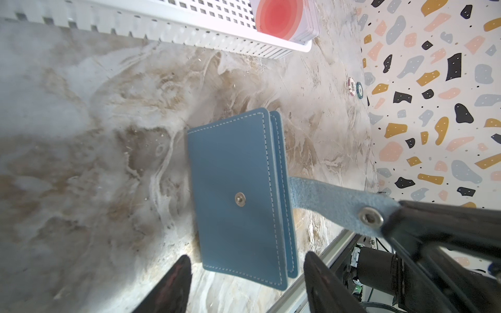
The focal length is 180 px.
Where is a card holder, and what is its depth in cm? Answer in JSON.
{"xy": [233, 173], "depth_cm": 11.7}
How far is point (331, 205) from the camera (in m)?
0.093
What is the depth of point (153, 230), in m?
0.125
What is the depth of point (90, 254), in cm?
10.3
